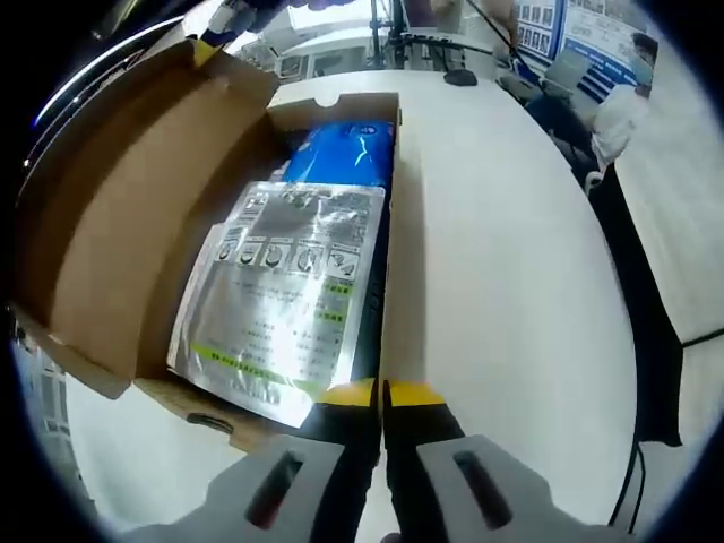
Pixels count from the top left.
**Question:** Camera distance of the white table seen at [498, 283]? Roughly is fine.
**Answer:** 19 centimetres

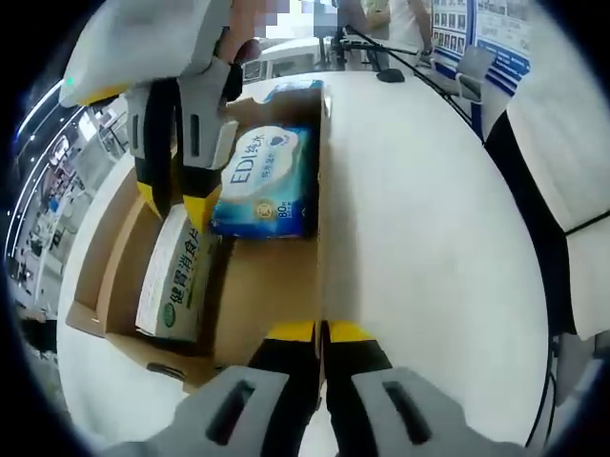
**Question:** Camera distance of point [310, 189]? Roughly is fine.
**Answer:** 18 centimetres

